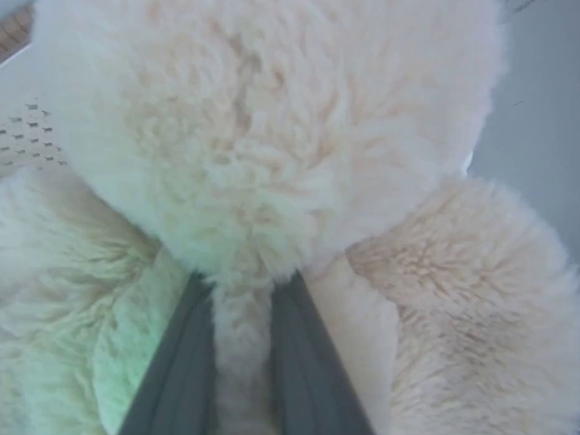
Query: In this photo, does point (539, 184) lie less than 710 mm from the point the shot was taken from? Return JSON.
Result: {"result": true}
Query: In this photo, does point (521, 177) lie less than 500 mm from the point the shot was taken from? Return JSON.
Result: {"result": true}
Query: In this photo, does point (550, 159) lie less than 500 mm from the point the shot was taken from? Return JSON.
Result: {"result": true}
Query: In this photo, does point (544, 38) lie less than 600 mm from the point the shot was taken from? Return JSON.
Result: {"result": true}
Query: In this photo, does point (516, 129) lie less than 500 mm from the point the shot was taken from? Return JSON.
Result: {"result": true}
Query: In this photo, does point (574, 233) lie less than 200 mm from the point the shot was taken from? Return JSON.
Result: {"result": false}
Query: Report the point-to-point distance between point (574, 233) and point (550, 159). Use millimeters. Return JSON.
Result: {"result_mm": 96}
